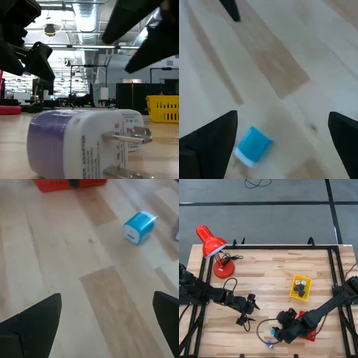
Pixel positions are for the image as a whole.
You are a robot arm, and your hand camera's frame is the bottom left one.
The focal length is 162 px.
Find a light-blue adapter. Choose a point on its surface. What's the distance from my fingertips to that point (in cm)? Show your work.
Where the fingertips would meet: pixel (109, 298), depth: about 11.0 cm
Light-blue adapter: pixel (138, 226), depth: about 20.3 cm
Ahead = object depth - fingertip depth = 20.3 - 11.0 = 9.3 cm
Right of the fingertips: about 4.5 cm
Down from the fingertips: about -7.3 cm
Total distance = sqrt(ahead^2 + right^2 + down^2) = sqrt(9.3^2 + 4.5^2 + (-7.3)^2) = 12.7 cm
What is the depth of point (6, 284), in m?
0.202
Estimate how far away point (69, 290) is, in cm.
19.4
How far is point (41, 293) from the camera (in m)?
0.193
